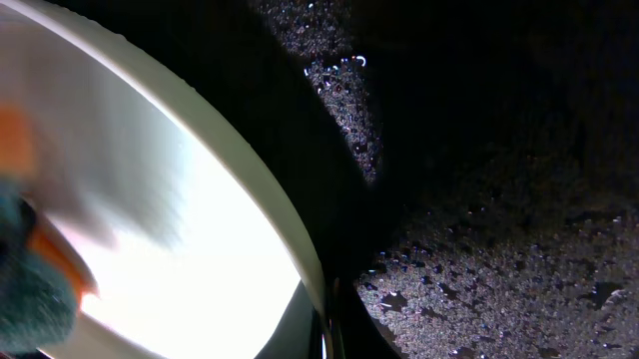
1. Is the spot at (126, 139) nearer than 3 inches to the camera or not?
no
2. Say how far the spot at (60, 126) is from the spot at (469, 250). Give it in inches.
5.0 inches
3. which is deeper the spot at (469, 250) or the spot at (60, 126)
the spot at (60, 126)
4. Let me know the depth of the spot at (281, 293). Give it in inches.
4.2 inches
5. What's the camera's distance to the spot at (232, 32)? Give it in inches.
2.7 inches
6. i need the depth for the spot at (142, 203)
Give it in inches.
4.3 inches
7. If you measured straight from the spot at (65, 210) to the spot at (126, 139) with a ruler, what would you get? Give it in inches.
2.3 inches
8. What is the distance between the camera and the spot at (65, 210)? Give it in inches.
5.0 inches
